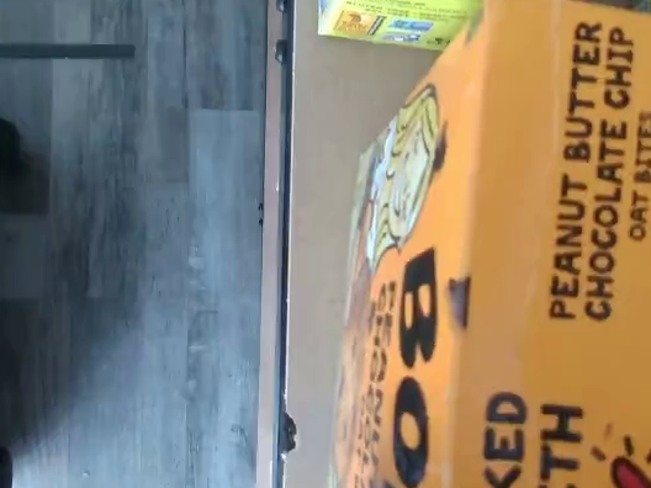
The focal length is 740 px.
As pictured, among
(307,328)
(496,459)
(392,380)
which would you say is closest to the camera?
(496,459)

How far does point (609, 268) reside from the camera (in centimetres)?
11.7

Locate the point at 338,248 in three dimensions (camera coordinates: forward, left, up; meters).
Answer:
(0.263, -0.005, -0.002)

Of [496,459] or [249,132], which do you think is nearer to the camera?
[496,459]

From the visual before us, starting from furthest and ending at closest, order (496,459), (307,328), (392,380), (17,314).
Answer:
(17,314) → (307,328) → (392,380) → (496,459)

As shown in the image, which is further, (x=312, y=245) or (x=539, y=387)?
(x=312, y=245)

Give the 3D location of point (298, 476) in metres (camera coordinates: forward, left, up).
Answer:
(0.259, 0.009, -0.080)

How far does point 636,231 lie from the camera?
117mm

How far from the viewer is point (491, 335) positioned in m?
0.115

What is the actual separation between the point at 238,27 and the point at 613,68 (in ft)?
3.094

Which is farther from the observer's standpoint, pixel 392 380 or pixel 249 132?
pixel 249 132

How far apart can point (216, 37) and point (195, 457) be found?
0.554 metres

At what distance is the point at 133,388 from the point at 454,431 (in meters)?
0.901

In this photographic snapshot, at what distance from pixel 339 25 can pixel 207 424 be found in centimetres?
79.2

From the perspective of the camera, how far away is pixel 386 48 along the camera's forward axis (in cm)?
26.9

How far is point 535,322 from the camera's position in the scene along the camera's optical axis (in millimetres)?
115

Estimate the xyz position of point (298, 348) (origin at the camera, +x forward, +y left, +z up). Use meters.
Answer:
(0.261, 0.009, -0.037)

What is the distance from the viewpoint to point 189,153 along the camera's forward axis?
990mm

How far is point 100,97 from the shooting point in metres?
0.982

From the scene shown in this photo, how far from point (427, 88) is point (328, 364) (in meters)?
0.129

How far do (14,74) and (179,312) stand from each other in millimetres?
374

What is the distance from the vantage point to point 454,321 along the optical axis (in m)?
0.115

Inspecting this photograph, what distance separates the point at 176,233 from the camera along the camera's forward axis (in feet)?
3.218
